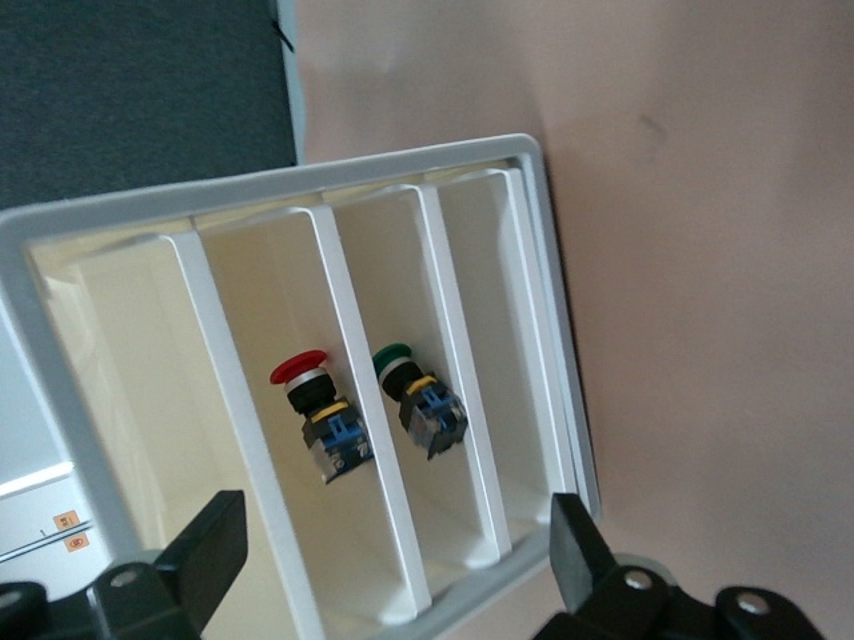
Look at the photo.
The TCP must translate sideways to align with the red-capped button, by 0.068 metres to the left.
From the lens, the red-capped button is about 0.325 metres away.
